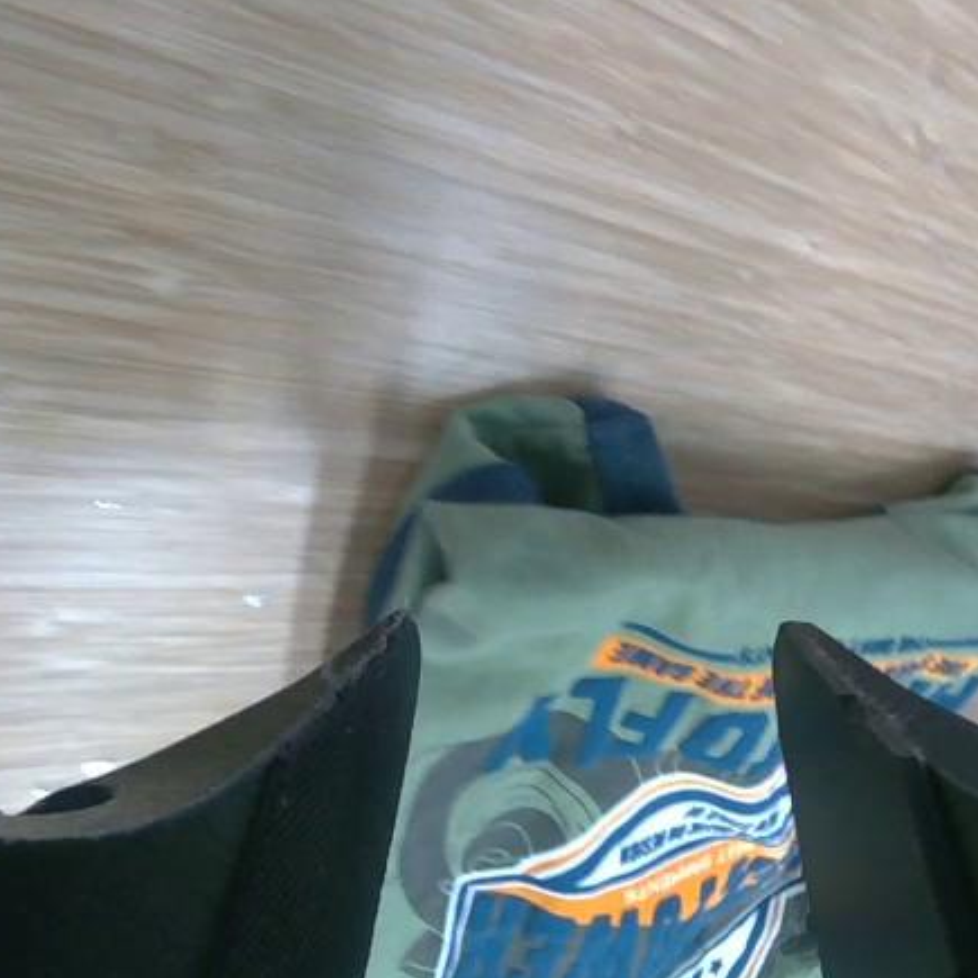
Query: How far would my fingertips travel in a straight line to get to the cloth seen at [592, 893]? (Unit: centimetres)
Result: 13.2 cm.
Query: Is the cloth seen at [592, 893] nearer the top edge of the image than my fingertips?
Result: No.
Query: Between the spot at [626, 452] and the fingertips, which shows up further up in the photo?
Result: The spot at [626, 452].
